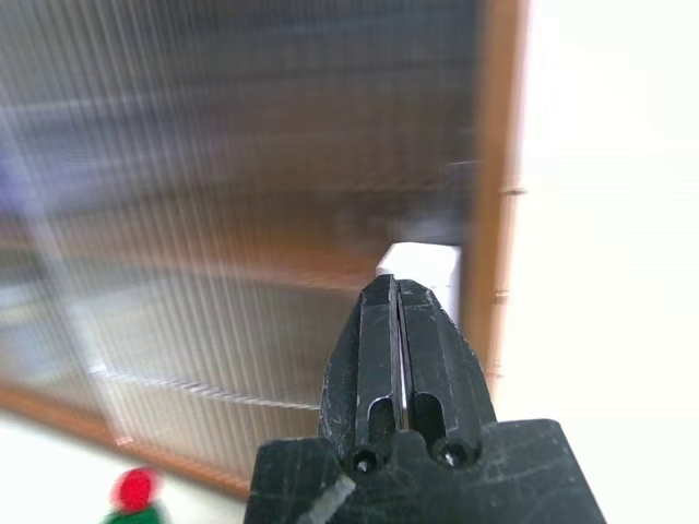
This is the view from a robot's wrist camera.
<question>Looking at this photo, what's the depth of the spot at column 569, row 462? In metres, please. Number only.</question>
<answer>0.060</answer>
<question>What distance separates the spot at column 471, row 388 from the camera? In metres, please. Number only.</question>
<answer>0.075</answer>
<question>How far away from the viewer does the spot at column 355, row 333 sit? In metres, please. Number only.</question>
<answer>0.090</answer>
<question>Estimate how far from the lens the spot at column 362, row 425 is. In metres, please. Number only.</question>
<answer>0.068</answer>
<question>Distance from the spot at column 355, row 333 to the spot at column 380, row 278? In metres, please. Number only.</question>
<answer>0.026</answer>
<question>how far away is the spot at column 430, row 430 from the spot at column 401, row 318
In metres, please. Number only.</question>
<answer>0.026</answer>
